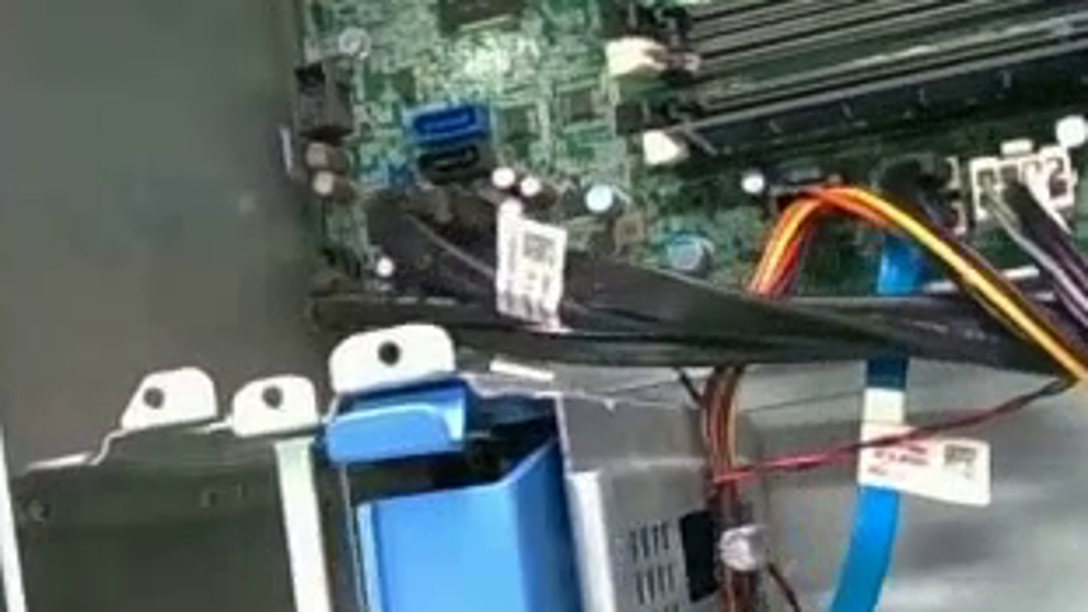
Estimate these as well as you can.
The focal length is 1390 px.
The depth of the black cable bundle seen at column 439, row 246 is 0.26 meters.
